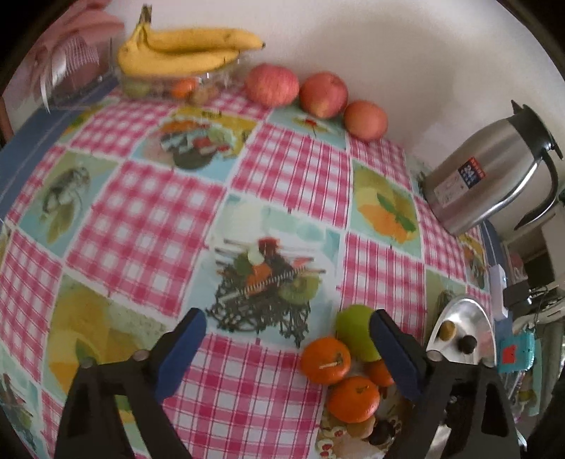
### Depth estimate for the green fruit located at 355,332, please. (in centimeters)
14.9 cm.

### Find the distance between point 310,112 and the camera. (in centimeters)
28.7 cm.

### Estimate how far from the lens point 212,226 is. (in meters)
0.176 m.

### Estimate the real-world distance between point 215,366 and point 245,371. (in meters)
0.022 m.

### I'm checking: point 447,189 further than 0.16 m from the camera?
Yes.

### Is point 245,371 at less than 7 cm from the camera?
No.

